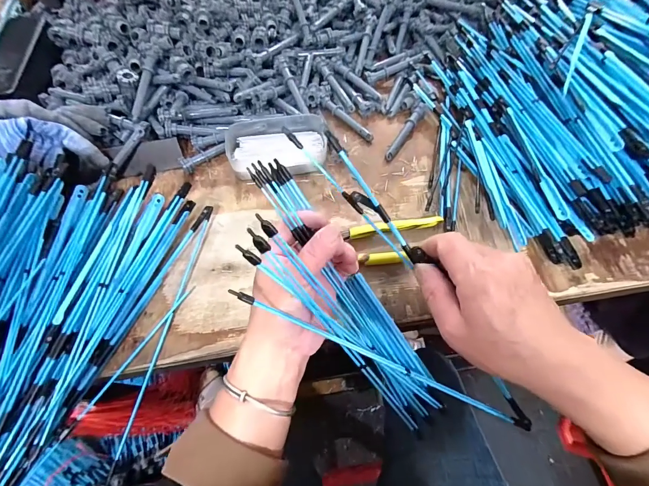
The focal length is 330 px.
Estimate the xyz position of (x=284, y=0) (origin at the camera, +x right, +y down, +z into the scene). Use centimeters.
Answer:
(-5.9, -35.2, 48.2)

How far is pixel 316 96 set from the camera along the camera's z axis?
1.420 ft

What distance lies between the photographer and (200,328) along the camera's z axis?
0.329 metres

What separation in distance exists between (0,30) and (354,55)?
0.471 metres

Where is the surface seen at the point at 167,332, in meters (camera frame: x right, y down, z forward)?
(-0.154, 0.087, 0.326)

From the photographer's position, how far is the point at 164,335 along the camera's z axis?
323 mm

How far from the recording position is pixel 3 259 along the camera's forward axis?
0.294 m

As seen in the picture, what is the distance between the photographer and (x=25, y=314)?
0.300 meters

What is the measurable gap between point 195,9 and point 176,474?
0.525 m

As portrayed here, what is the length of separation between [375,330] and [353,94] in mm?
331

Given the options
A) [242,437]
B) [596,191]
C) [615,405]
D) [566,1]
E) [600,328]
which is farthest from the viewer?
[600,328]

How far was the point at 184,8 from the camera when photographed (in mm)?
443

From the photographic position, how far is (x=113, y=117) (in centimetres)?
40.5

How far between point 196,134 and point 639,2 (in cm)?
54.8

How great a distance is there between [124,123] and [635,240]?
0.607 metres

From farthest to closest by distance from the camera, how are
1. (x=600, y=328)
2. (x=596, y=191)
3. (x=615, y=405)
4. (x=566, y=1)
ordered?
1. (x=600, y=328)
2. (x=566, y=1)
3. (x=596, y=191)
4. (x=615, y=405)

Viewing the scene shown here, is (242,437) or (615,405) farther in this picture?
(242,437)

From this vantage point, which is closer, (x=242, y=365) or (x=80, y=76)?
(x=242, y=365)

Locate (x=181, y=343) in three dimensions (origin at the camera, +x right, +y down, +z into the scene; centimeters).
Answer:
(-13.8, 9.7, 32.2)

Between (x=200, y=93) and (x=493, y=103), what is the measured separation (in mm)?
370

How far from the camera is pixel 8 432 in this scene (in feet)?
0.857

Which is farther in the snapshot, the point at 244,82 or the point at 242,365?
the point at 244,82

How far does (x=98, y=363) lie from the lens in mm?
304
